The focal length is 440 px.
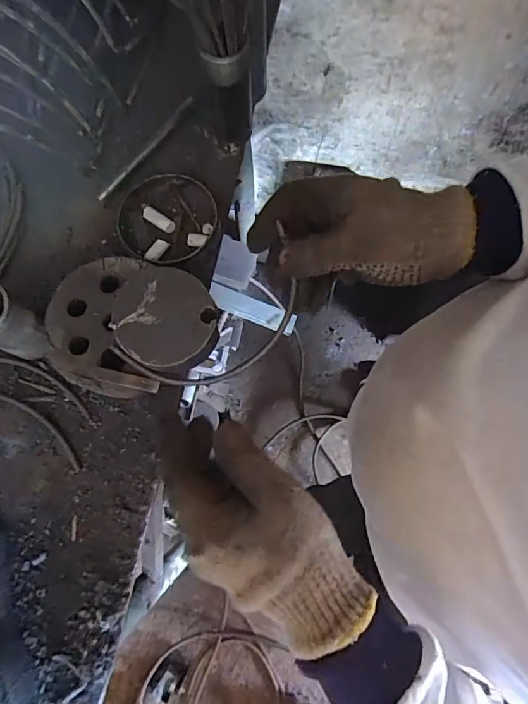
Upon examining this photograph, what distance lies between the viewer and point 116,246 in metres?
0.398

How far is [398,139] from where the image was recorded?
825 mm

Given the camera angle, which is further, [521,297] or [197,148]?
[197,148]

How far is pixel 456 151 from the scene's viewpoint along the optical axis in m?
0.825

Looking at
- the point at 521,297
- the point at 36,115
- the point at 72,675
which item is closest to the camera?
the point at 521,297

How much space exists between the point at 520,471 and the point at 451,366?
2.88 inches

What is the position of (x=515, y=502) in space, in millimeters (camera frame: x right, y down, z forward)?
(119, 71, 215)

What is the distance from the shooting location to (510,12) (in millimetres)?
572

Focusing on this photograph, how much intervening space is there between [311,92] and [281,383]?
2.465 ft

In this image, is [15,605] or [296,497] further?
[15,605]

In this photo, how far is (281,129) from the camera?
0.857 m

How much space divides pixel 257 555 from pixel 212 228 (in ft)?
0.902

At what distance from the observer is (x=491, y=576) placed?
225mm

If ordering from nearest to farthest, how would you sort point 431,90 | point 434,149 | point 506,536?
point 506,536 → point 431,90 → point 434,149

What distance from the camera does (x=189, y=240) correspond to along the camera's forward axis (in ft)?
1.281

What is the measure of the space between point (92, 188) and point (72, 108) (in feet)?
0.223

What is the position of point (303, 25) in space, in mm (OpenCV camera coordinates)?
(60, -497, 645)

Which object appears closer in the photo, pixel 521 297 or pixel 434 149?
pixel 521 297

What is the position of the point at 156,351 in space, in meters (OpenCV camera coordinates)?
(-0.073, -0.001, 0.298)

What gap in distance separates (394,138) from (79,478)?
2.618ft

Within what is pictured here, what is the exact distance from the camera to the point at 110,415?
36.4 cm

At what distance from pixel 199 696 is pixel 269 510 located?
114.7cm

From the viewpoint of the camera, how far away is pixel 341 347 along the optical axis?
1.291 metres
